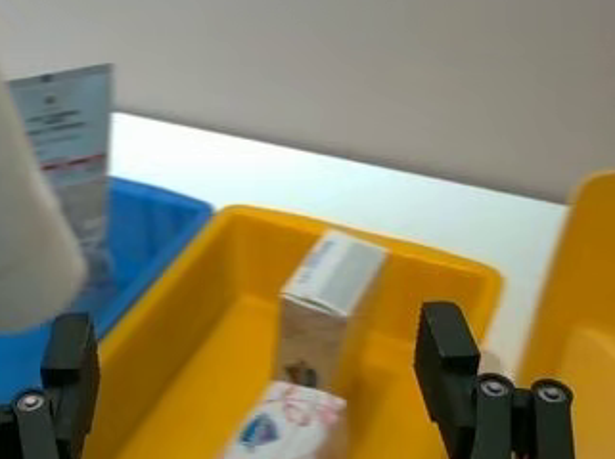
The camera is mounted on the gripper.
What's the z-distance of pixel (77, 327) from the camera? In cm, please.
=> 16.0 centimetres
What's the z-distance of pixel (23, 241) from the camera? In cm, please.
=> 24.7 centimetres
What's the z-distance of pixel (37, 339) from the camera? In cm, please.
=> 48.2 centimetres
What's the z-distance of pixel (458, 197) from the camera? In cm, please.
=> 60.8 centimetres
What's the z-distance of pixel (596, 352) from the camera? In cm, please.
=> 48.0 centimetres
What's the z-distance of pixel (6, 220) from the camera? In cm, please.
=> 24.0 centimetres
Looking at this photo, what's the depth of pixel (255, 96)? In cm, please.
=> 64.7 centimetres
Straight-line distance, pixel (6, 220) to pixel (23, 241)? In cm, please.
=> 1.1 centimetres
